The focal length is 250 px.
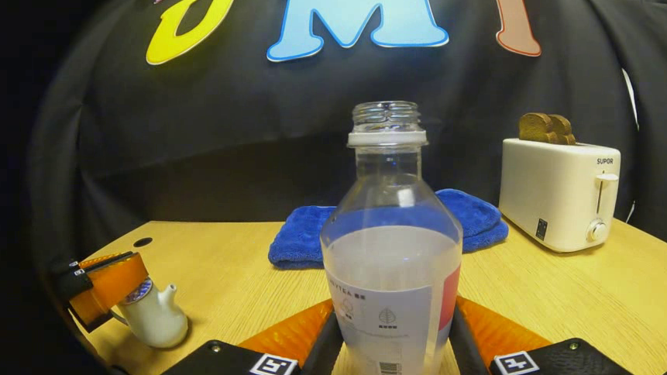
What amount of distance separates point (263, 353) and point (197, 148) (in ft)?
1.74

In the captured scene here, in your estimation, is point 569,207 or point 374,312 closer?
point 374,312

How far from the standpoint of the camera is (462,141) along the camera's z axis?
41.8 centimetres

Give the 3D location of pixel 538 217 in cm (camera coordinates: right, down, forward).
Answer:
(28.2, 4.7, 25.0)

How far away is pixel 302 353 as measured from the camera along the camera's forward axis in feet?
0.26

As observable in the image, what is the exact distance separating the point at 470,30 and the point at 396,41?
17.3 cm

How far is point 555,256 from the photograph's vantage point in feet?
0.70

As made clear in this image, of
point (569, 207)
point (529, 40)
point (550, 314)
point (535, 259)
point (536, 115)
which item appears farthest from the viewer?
point (529, 40)

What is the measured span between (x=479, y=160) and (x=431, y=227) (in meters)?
0.43

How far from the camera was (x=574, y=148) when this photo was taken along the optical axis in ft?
0.61

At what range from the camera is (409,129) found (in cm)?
8.4

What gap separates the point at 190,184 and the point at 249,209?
6.89 inches

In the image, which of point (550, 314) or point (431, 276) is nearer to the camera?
point (431, 276)

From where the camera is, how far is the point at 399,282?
73mm

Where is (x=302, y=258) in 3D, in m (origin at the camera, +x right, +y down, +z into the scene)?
(-0.043, 0.102, 0.303)

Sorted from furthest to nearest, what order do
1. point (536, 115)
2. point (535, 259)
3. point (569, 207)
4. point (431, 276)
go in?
point (536, 115)
point (535, 259)
point (569, 207)
point (431, 276)

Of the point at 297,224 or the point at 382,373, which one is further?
the point at 297,224

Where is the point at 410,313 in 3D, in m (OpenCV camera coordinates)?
(0.025, 0.051, 0.074)

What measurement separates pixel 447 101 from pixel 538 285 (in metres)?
0.39

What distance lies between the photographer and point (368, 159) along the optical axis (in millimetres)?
90

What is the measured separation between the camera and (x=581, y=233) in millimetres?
184

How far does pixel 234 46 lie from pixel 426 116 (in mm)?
447

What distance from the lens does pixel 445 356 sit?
5.19 inches
